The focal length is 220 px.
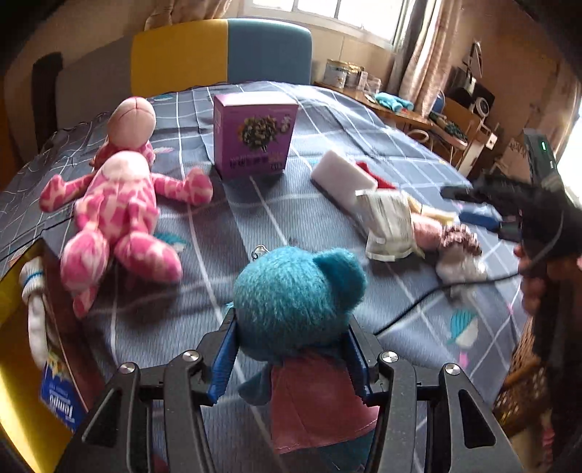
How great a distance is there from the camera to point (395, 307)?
0.211 m

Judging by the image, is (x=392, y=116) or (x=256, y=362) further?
(x=392, y=116)

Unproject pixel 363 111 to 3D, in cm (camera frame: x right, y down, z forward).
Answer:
(25.9, -49.7, 63.2)

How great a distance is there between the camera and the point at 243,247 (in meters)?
0.218

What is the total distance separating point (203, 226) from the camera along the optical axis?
0.240 m

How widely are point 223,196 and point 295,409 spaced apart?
24.2 cm

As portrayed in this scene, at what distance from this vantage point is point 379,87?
1.084 meters

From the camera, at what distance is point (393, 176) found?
1.307 ft

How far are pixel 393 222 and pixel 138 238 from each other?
0.895ft

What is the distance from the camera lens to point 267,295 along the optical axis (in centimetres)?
9.4

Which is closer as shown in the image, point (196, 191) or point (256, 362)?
point (256, 362)

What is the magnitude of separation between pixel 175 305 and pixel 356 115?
61.7cm

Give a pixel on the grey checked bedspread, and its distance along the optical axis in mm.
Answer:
[291, 203], 290 mm

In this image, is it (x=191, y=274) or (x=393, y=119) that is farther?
(x=393, y=119)

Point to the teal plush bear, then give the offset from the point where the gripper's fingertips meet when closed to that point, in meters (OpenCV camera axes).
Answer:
(296, 302), offset (0.003, -0.015, -0.040)

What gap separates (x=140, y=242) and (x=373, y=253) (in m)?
0.240

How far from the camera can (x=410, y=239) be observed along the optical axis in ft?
0.827

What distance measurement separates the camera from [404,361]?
0.232 ft

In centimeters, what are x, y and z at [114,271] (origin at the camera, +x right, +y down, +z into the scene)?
(-18.8, 1.9, 18.7)
